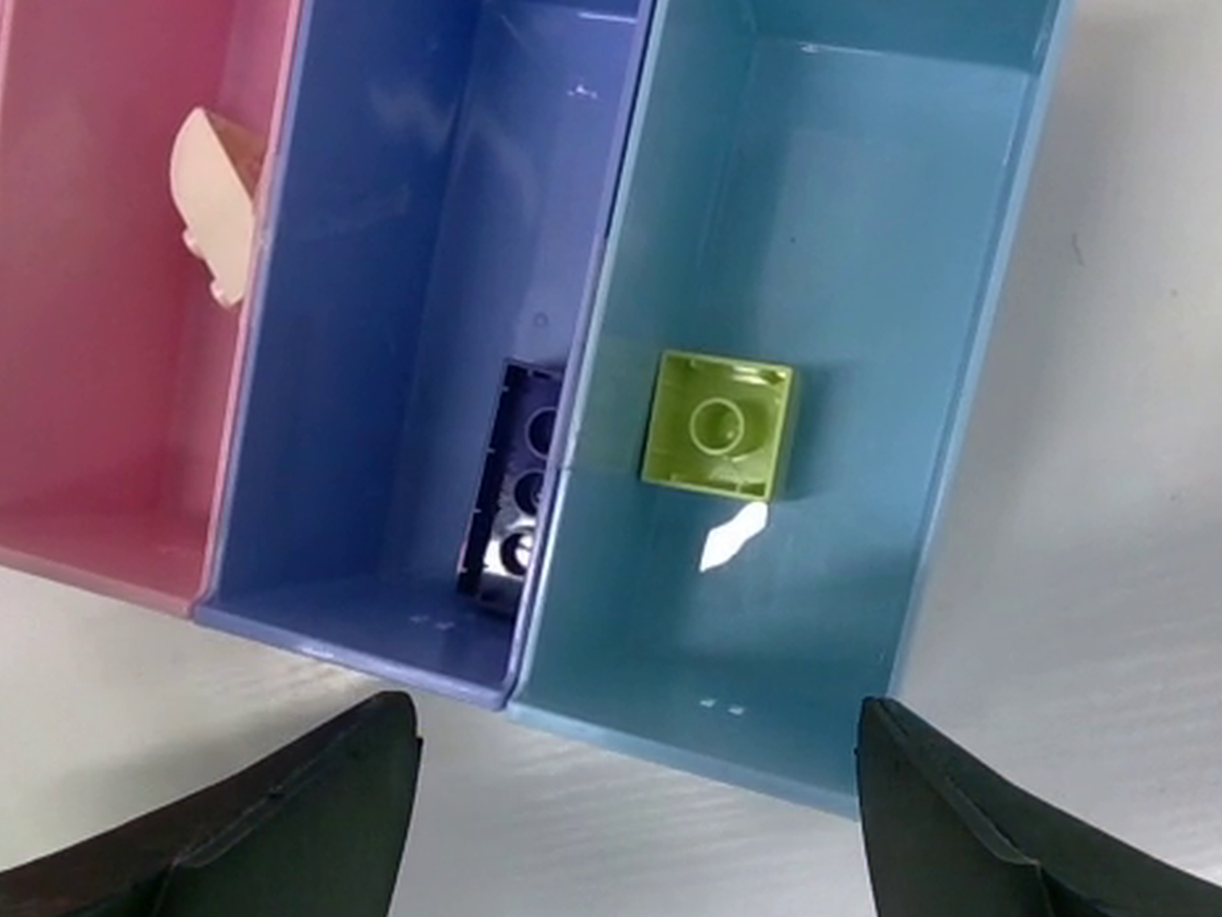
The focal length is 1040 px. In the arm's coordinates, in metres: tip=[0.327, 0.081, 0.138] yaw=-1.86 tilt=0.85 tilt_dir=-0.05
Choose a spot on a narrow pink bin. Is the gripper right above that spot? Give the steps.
Narrow pink bin: pixel (98, 361)
Spot straight below the gripper: (778, 640)
Gap right in the picture ~ -0.174 m
Gap up in the picture ~ 0.073 m
Picture right, in the arm's axes = (cos(yaw), sin(yaw)) = (cos(-1.86), sin(-1.86)) = (-0.285, -0.958)
Picture up, in the arm's axes = (-sin(yaw), cos(yaw)) = (0.958, -0.285)
Move = gap right * picture right + gap up * picture up = -0.174 * (-0.285, -0.958) + 0.073 * (0.958, -0.285) = (0.120, 0.146) m
Target = tip + move = (0.327, 0.081) + (0.120, 0.146) = (0.447, 0.227) m
Length of the move = sqrt(0.120**2 + 0.146**2) = 0.189 m
Lined up (within 0.02 m)? 0.189 >= 0.02, so no
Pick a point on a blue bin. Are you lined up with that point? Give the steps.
Blue bin: pixel (839, 122)
Spot straight below the gripper: (778, 640)
Gap right in the picture ~ 0.016 m
Gap up in the picture ~ 0.128 m
Picture right, in the arm's axes = (cos(yaw), sin(yaw)) = (cos(-1.86), sin(-1.86)) = (-0.285, -0.958)
Picture up, in the arm's axes = (-sin(yaw), cos(yaw)) = (0.958, -0.285)
Move = gap right * picture right + gap up * picture up = 0.016 * (-0.285, -0.958) + 0.128 * (0.958, -0.285) = (0.118, -0.052) m
Target = tip + move = (0.327, 0.081) + (0.118, -0.052) = (0.445, 0.029) m
Length of the move = sqrt(0.118**2 + (-0.052)**2) = 0.129 m
Lined up (within 0.02 m)? 0.129 >= 0.02, so no
